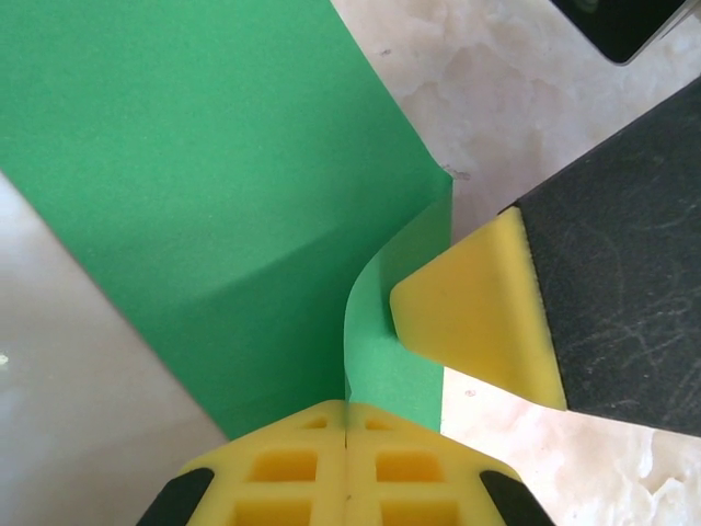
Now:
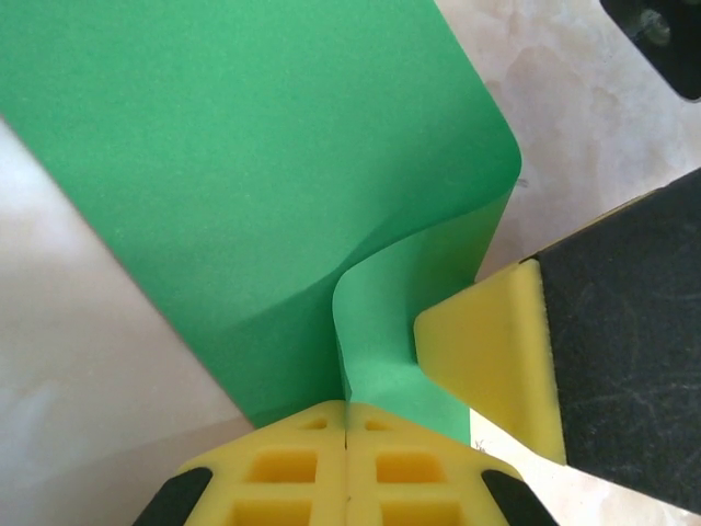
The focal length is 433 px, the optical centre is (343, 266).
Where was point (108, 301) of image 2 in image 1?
[65, 309]
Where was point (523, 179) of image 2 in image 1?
[464, 173]
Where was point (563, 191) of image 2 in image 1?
[506, 180]
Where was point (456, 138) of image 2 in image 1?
[393, 138]
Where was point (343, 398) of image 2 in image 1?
on the gripper
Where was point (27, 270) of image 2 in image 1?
out of view
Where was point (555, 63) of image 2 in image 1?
[493, 59]
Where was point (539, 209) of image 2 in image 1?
[482, 199]
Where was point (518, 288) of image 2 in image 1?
moved
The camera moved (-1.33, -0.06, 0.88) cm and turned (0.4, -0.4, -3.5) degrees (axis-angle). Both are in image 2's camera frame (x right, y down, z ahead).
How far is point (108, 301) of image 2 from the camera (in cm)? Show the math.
In image 1: (65, 309)
Lens distortion: small
Without the rotation = (65, 309) rotated by (-0.4, 0.4, 3.5) degrees = (67, 295)
Parallax in x = 67 - 108 = -41 px
Pixels from centre = 67 - 343 = -276 px
Depth = (focal length * move right - pixels from centre * move ahead) / parallax = (433 * (-1.33) - (-276) * 0.88) / (-41) = (-575.89 - (-242.88)) / (-41) = -333.01 / (-41) = 8.1 cm
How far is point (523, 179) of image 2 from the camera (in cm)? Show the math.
In image 1: (464, 173)
Lens distortion: small
Without the rotation = (464, 173) rotated by (-0.4, 0.4, 3.5) degrees = (472, 184)
Parallax in x = 472 - 523 = -51 px
Pixels from centre = 472 - 343 = 129 px
Depth = (focal length * move right - pixels from centre * move ahead) / parallax = (433 * (-1.33) - 129 * 0.88) / (-51) = (-575.89 - 113.52) / (-51) = -689.41 / (-51) = 13.5 cm
